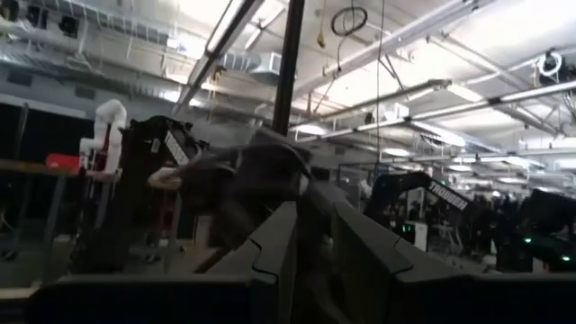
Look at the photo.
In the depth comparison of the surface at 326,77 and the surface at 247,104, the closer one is the surface at 326,77.
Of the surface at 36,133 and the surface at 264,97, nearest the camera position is the surface at 36,133.
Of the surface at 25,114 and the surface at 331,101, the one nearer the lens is the surface at 25,114.
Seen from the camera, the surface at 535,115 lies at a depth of 4.08 m.
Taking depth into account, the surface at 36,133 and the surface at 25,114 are 0.24 m apart.
